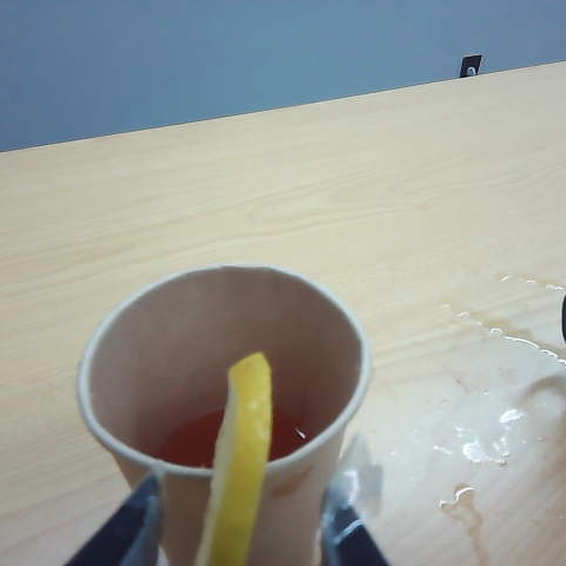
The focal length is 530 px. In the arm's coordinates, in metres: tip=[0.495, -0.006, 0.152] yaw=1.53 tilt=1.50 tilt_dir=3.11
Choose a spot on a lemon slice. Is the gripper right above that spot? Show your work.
Lemon slice: at (237, 461)
Spot straight below the gripper: (239, 498)
Offset right in the picture ≈ 0.001 m
Offset up in the picture ≈ -0.001 m
Picture right, in the arm's axes = (cos(yaw), sin(yaw)) = (cos(1.53), sin(1.53)) = (0.041, 0.999)
Picture up, in the arm's axes = (-sin(yaw), cos(yaw)) = (-0.999, 0.041)
Move = offset right × picture right + offset up × picture up = 0.001 × (0.041, 0.999) + (-0.001) × (-0.999, 0.041) = (0.001, 0.001) m
Goal = tip + move = (0.495, -0.006) + (0.001, 0.001) = (0.496, -0.005) m
Distance to move = √(0.001² + 0.001²) = 0.001 m
Lined up (within 0.02 m)? 0.001 < 0.02, so yes
